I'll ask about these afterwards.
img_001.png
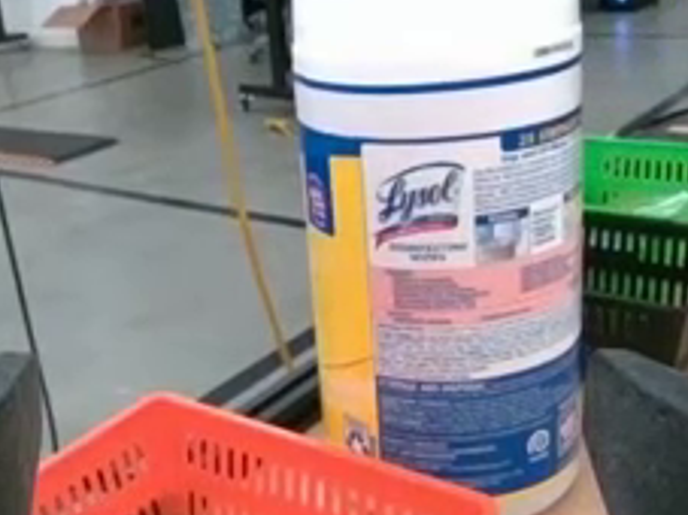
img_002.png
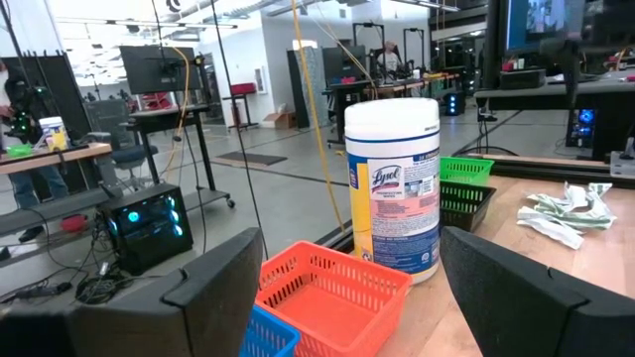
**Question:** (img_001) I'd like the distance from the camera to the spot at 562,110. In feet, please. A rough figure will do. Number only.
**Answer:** 1

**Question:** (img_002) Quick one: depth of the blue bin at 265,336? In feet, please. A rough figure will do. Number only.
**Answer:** 1

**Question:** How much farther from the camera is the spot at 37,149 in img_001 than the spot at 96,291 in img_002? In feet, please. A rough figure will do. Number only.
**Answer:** 7

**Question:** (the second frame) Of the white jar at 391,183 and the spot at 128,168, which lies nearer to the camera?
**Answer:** white jar at 391,183

